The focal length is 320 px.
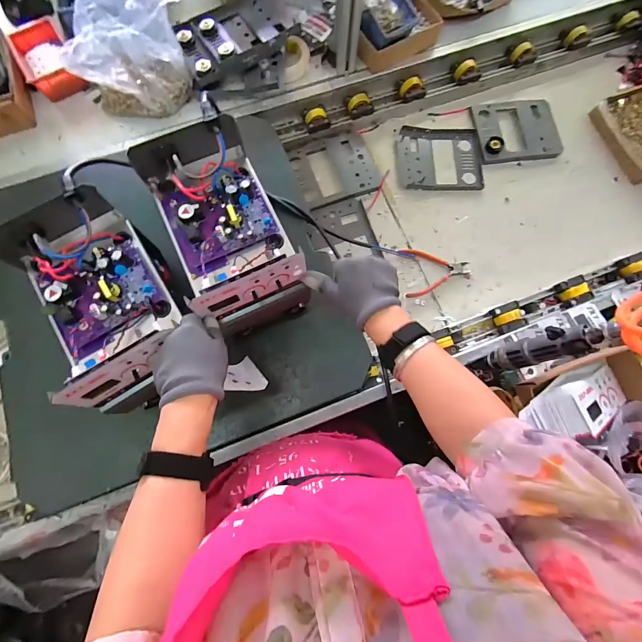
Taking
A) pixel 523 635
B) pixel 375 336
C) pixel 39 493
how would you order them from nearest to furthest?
pixel 523 635, pixel 375 336, pixel 39 493

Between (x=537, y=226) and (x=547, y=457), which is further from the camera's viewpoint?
(x=537, y=226)

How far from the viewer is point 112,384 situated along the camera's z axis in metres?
0.388

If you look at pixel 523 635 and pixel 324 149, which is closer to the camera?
pixel 523 635

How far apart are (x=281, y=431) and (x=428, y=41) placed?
84.6 cm

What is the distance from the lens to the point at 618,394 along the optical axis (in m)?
0.529

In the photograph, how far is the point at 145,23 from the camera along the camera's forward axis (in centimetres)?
50.7

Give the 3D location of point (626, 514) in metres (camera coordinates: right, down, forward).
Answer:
(0.201, 0.127, 0.213)

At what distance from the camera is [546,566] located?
212 millimetres

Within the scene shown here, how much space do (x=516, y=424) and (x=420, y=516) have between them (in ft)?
0.399

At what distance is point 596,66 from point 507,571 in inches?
45.06

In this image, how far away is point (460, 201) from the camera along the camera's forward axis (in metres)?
0.722

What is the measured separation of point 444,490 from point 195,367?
0.872 ft

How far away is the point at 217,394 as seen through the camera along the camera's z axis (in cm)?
35.6

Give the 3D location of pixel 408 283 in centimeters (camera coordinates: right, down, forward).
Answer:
(18.4, -7.8, 68.3)

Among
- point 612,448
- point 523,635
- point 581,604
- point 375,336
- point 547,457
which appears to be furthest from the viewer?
point 612,448

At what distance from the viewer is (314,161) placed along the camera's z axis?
72.4cm

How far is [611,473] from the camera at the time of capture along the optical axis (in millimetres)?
236

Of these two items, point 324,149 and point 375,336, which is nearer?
point 375,336

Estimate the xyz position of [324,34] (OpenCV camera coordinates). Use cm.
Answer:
(0.7, -60.0, 67.8)

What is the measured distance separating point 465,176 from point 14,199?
3.038ft

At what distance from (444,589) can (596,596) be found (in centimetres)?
9.0

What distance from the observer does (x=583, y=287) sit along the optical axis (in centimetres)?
61.8
